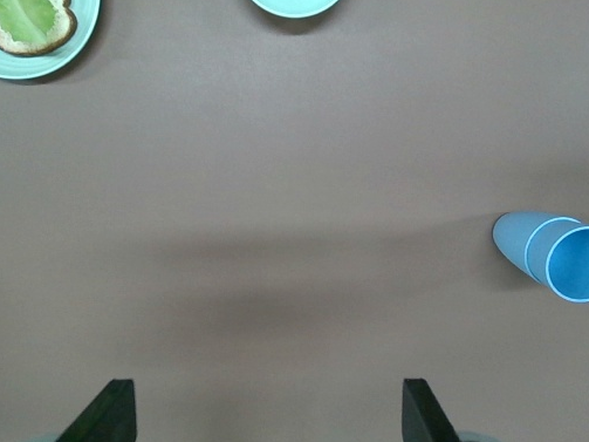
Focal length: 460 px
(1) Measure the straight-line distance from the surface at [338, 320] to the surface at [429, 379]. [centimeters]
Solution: 15.6 cm
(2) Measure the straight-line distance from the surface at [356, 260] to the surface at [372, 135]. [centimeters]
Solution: 16.1 cm
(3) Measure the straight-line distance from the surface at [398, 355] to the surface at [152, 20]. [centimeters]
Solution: 52.4 cm
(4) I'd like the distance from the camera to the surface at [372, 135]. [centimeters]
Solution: 55.7 cm
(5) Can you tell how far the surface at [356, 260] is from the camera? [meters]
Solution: 0.588 m
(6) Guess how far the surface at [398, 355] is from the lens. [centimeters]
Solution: 61.7 cm
